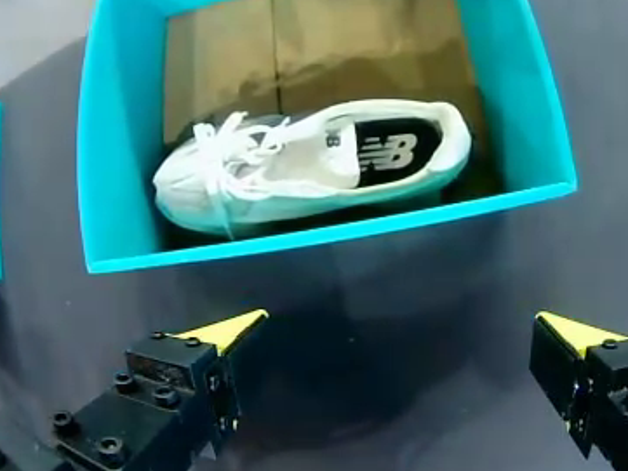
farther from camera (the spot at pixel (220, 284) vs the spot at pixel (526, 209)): spot at pixel (220, 284)
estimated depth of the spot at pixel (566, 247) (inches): 12.7
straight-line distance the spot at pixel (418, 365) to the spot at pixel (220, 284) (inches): 8.8
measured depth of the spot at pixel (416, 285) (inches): 13.9
